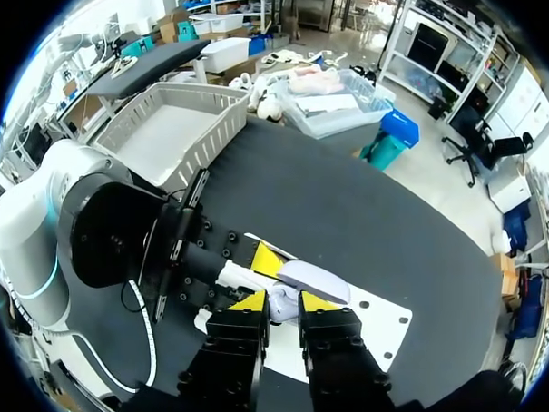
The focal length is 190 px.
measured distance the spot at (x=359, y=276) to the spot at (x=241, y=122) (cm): 35.7
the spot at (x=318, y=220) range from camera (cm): 29.0
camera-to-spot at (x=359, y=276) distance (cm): 25.0
